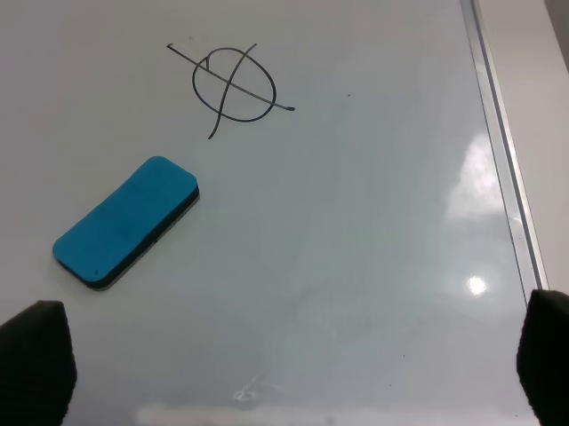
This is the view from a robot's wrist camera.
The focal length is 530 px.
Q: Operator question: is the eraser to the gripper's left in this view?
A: Yep.
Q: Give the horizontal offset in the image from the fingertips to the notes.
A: 48 mm left.
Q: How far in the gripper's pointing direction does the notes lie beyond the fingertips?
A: ~405 mm.
